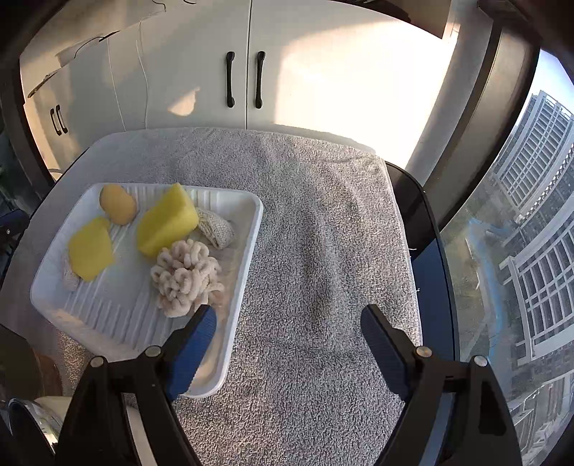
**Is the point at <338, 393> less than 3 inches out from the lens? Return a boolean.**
false

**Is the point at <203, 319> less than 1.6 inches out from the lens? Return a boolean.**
false

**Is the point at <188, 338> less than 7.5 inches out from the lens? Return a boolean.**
true

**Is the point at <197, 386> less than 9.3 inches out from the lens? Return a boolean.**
true

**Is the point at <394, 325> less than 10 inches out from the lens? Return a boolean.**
true

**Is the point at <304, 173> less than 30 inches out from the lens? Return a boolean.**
true

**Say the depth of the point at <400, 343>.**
about 3 inches

